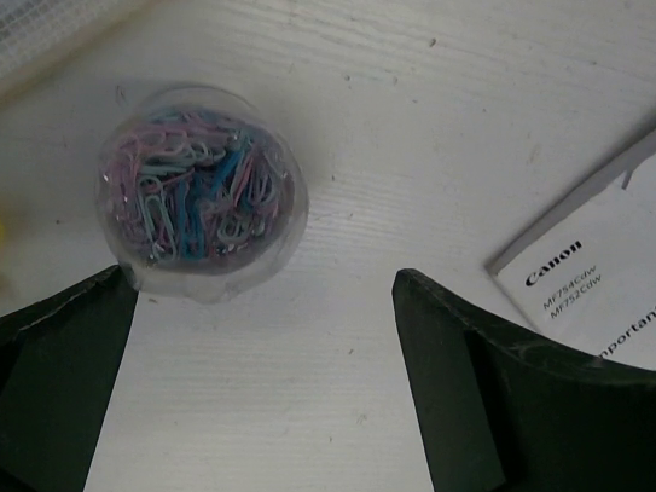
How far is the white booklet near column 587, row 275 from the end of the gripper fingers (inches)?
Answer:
6.8 inches from the fingertips.
